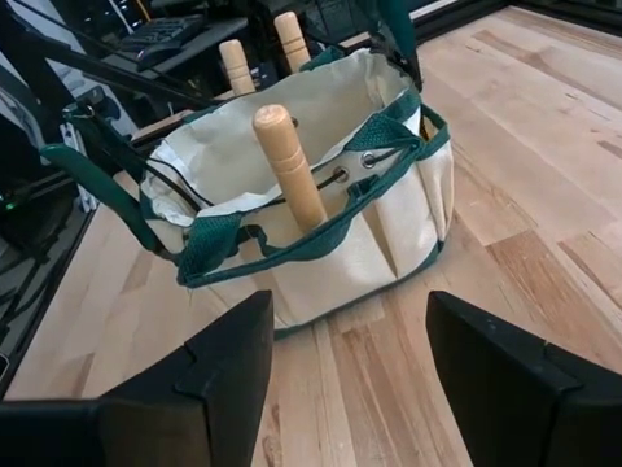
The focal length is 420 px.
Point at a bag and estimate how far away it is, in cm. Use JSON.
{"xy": [323, 219], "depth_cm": 22.3}
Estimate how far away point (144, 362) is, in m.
0.359
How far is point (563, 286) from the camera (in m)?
0.273
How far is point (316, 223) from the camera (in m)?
0.222
